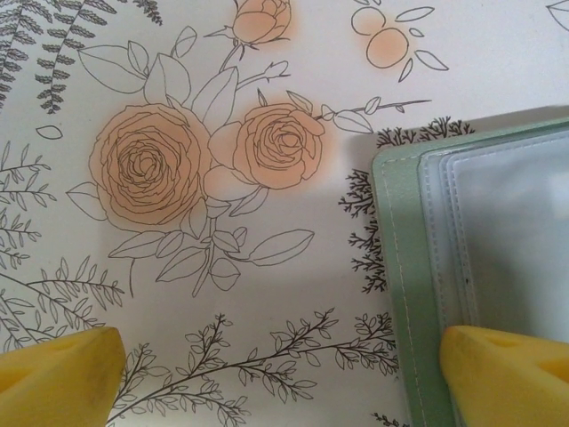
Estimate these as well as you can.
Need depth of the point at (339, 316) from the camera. 0.101 m
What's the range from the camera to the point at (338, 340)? 0.101 m
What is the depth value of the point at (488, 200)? 0.090 m
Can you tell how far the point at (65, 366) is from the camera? 0.067 m
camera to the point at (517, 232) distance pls 0.089 m
